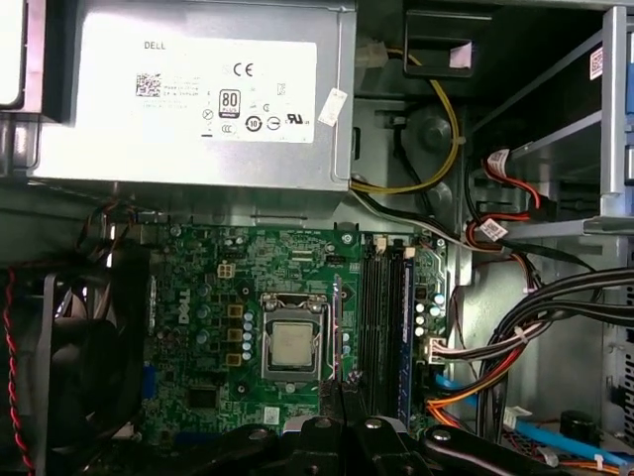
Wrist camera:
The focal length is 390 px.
Query: Report the depth value at pixel (378, 171). In m, please. Answer in JSON.
Result: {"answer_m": 0.316}
Query: Is the camera more than 0.2 m away from the processor socket at (292, 342)? Answer in JSON.
Result: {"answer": true}
Query: What is the depth value of pixel (126, 173)? In m, please. Answer in JSON.
Result: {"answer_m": 0.161}
Query: Is the motherboard at (209, 298) more remote from the camera than pixel (532, 94)? Answer in JSON.
Result: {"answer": true}
Query: Tell me the distance between the camera and pixel (329, 62). In m, please. Answer in JSON.
Result: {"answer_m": 0.163}
Query: dist pixel (532, 94) to the motherboard at (209, 298)? In m, please. Answer in JSON.
Result: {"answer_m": 0.257}
